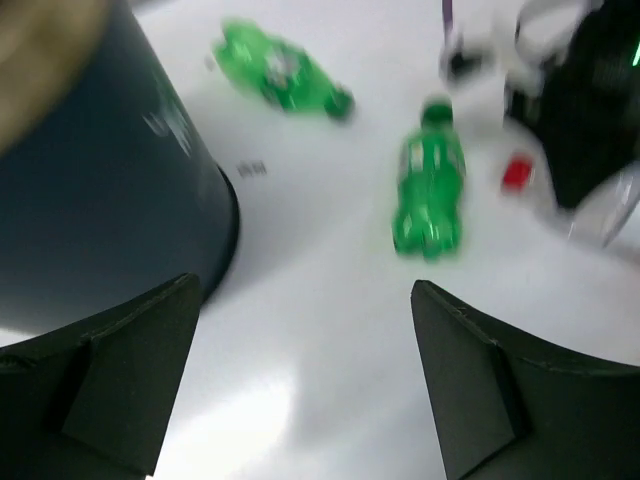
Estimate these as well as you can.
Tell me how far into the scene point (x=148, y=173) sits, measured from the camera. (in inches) 8.9in
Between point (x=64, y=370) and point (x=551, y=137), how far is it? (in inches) 12.9in
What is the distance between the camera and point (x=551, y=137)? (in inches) 11.5in
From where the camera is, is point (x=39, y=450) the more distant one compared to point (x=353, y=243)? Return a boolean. false
